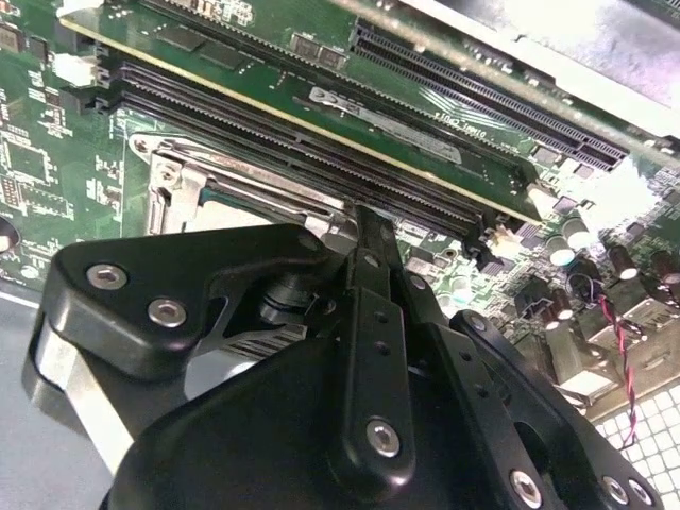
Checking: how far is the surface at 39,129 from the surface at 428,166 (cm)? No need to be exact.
15 cm

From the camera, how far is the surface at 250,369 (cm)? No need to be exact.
7 cm

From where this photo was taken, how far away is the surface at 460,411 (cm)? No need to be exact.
8 cm

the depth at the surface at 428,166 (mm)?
117 mm

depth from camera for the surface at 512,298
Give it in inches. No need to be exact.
7 in

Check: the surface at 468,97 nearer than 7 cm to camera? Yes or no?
No

